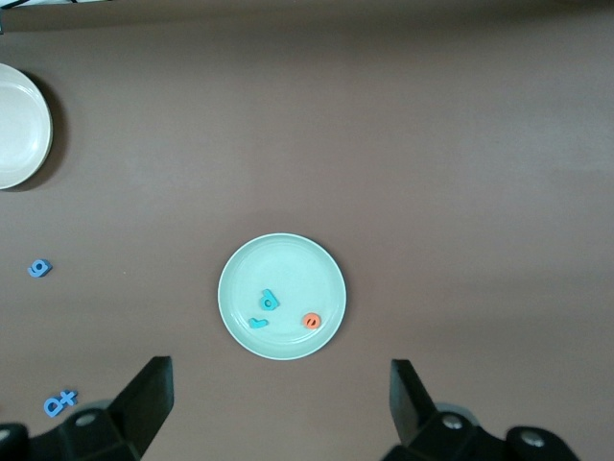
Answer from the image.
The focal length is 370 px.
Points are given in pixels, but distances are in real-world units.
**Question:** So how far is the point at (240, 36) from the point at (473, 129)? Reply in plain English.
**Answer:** It comes to 38.7 cm.

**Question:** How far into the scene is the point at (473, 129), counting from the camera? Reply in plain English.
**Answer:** I'd estimate 56.0 cm.

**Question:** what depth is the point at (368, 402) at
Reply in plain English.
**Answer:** Maybe 59.8 cm.

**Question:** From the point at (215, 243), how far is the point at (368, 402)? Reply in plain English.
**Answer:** About 35.8 cm apart.

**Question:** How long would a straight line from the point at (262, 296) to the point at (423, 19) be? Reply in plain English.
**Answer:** That's roughly 49.1 cm.

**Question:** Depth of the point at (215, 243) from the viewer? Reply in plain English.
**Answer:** I'd estimate 60.0 cm.

